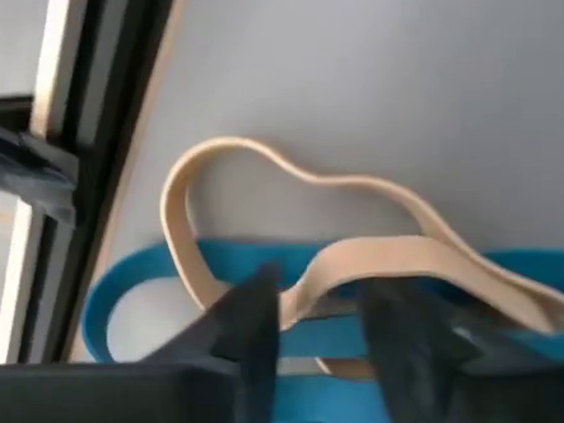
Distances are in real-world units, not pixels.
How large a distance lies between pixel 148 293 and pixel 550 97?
0.491ft

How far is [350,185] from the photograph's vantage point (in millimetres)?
115

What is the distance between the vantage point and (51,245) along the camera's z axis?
0.510 feet

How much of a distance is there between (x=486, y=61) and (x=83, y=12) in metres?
0.11

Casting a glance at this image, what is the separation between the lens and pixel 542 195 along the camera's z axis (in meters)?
0.10

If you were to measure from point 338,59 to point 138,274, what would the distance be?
103 mm

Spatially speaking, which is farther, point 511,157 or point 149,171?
point 149,171

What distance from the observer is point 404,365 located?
0.249 feet

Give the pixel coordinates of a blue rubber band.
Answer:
(134, 266)

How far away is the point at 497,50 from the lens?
0.317 feet

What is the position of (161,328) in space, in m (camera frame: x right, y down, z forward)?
(-0.050, 0.048, 0.171)

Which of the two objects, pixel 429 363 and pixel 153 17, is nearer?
pixel 429 363

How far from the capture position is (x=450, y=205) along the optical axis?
0.11 metres

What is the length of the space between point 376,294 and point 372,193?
0.121 feet

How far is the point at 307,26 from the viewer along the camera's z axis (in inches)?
4.33

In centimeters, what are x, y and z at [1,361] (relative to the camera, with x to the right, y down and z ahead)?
(-13.5, 7.2, 19.6)

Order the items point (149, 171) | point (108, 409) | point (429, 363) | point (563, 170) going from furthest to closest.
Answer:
point (149, 171), point (563, 170), point (429, 363), point (108, 409)

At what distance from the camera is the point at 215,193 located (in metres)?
0.14

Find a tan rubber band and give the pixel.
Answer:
(380, 251)
